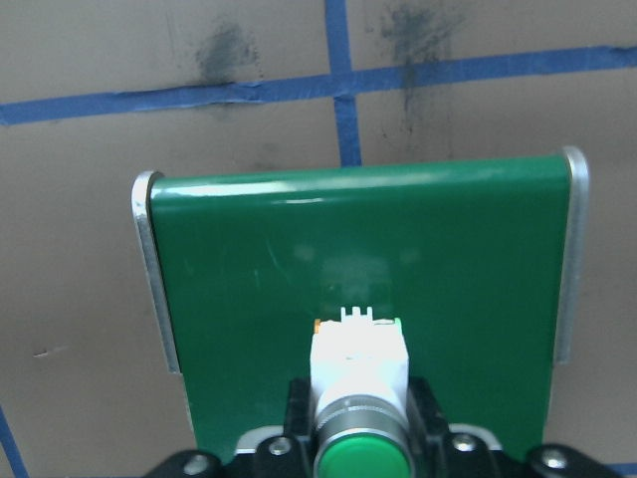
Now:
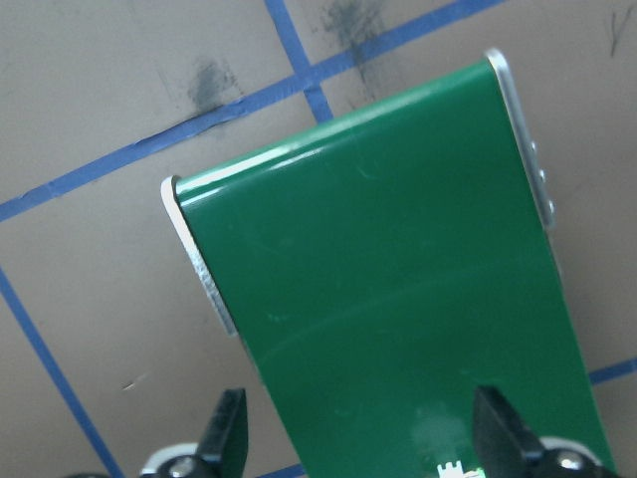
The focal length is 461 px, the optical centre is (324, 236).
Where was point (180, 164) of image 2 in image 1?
[165, 136]
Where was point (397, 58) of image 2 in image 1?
[452, 95]
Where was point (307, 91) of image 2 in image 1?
[337, 98]
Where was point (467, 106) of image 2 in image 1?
[526, 205]
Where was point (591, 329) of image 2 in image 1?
[547, 429]
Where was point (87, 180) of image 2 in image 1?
[45, 117]
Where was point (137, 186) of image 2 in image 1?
[106, 143]
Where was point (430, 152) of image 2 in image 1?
[465, 243]
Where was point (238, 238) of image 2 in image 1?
[211, 269]
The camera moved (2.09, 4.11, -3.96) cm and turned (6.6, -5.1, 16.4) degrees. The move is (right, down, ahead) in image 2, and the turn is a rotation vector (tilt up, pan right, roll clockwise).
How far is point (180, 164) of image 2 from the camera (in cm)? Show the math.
In image 1: (165, 136)
Lens distortion: small
With the camera's turn undone = (165, 136) rotated by (-6.6, 5.1, -16.4) degrees = (198, 233)
Disparity in y = 233 - 164 = 69 px
Pixels from centre = 233 - 236 = -3 px
Depth = (focal length * move down - pixels from centre * move ahead) / disparity = (461 * 4.11 - (-3) * (-3.96)) / 69 = (1894.71 - 11.88) / 69 = 1882.83 / 69 = 27.3 cm
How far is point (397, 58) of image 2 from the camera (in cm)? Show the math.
In image 1: (452, 95)
Lens distortion: small
With the camera's turn undone = (452, 95) rotated by (-6.6, 5.1, -16.4) degrees = (454, 112)
Disparity in x = 454 - 397 = 57 px
Pixels from centre = 454 - 324 = 130 px
Depth = (focal length * move right - pixels from centre * move ahead) / disparity = (461 * 2.09 - 130 * (-3.96)) / 57 = (963.49 - (-514.8)) / 57 = 1478.29 / 57 = 25.9 cm
